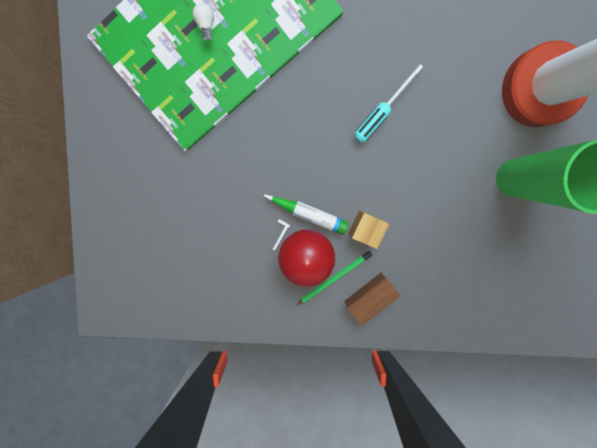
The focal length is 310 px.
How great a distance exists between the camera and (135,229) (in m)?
0.390

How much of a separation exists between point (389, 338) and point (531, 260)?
0.205 meters

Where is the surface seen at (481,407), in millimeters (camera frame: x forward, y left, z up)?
(778, -463, -463)

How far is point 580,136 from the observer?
370 mm

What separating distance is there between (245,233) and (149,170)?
141 mm

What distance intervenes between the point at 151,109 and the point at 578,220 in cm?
53.9

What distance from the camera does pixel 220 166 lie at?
37.8 cm

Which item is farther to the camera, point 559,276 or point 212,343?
point 212,343

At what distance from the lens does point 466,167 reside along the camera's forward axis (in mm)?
376

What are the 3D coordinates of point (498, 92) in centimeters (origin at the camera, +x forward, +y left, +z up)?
(36.4, -23.7, 15.5)

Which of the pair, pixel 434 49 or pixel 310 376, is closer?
pixel 434 49

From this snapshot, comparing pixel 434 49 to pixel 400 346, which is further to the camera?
pixel 400 346

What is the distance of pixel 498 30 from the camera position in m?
0.354

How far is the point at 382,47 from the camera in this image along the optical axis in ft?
1.173

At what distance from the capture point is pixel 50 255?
628 millimetres

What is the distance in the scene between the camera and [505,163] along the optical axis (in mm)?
370

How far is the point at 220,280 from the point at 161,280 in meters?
0.076
